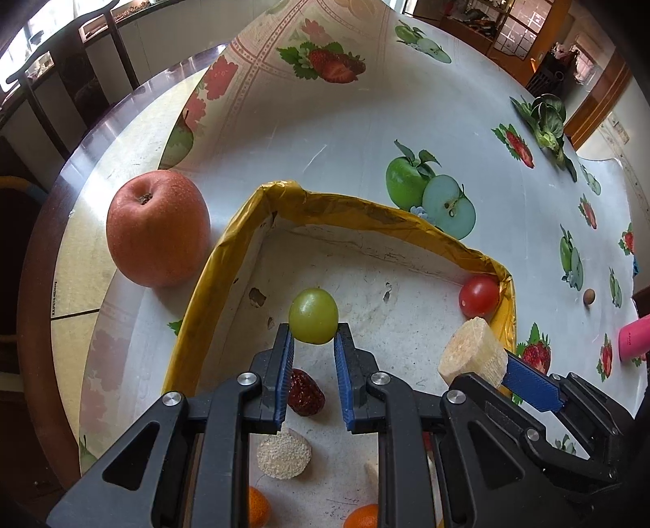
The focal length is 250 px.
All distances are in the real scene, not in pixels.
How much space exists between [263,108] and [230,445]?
23.1cm

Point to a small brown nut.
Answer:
[588,296]

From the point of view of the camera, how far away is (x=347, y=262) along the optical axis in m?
0.166

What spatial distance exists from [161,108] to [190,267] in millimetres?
315

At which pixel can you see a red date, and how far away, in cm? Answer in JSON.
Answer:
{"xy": [304, 391], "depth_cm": 12.3}

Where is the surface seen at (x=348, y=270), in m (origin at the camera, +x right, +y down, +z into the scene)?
(0.023, 0.003, 0.165)

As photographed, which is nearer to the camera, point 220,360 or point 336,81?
point 220,360

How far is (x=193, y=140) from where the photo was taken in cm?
17.2

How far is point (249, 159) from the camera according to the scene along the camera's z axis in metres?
0.182

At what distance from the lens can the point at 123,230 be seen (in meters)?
0.101

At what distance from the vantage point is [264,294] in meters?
0.154

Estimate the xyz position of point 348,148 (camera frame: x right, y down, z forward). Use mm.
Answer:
(29, -97, 189)

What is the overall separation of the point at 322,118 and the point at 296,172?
6.2 centimetres

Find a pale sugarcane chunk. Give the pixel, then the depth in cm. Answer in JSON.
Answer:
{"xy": [474, 351], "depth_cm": 9.2}

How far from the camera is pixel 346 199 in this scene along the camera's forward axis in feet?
0.446

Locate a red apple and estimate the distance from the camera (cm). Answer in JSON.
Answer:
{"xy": [158, 226], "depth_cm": 10.8}

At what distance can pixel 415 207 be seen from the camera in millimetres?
186

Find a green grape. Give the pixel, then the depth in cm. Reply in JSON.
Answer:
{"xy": [313, 316], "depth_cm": 10.9}

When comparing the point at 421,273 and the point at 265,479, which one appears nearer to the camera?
the point at 265,479

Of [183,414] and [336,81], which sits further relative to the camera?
[336,81]

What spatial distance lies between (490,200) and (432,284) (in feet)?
0.385

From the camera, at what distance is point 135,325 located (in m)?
0.140
